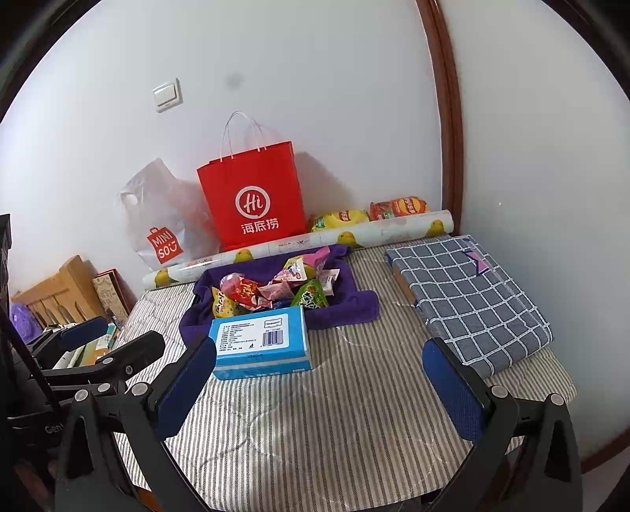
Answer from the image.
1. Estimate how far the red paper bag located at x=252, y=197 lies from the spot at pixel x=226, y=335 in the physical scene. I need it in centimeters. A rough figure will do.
Estimated: 34 centimeters.
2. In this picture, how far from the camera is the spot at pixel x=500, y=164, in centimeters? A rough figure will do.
It's roughly 45 centimeters from the lens.
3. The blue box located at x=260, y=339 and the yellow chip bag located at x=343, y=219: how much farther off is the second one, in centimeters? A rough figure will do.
Around 31 centimeters deeper.
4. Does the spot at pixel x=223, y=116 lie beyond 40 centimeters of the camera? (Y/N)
Y.
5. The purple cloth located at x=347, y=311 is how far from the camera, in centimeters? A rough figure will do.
Estimated at 40 centimeters.
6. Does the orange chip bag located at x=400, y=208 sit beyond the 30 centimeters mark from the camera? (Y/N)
Y.
